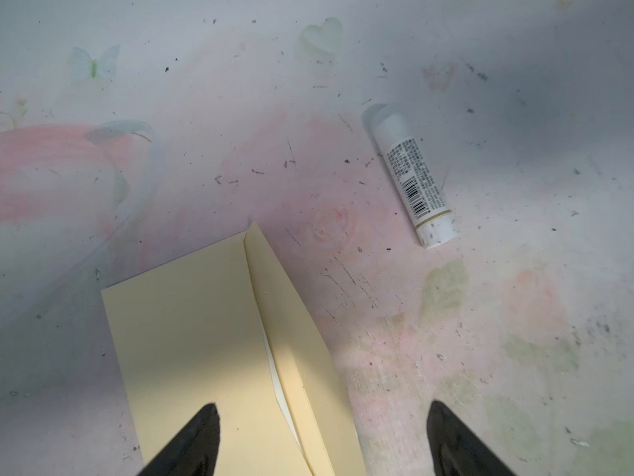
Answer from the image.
- How much is the distance from the small white glue stick at pixel 411,177 to point 519,141? Measure in inches. Number only.
= 4.1
- Depth reading at the small white glue stick at pixel 411,177? Measure in inches. Number only.
= 7.2
- What depth does the camera see point 600,288 at? Measure in inches. Number only.
= 7.3
- What's the camera depth reading for point 627,367? Measure in inches. Number only.
= 6.7
- Of the two, point 594,98 and point 435,307, which one is farther back?
= point 594,98
- Depth to point 519,141, please. Measure in inches. Number only.
= 8.4
- Compute the depth of point 75,112 in camera coordinates. Measure in inches. Number only.
= 9.1
- Looking at this photo, what's the depth of point 254,85? Measure in inches. Number only.
= 9.1
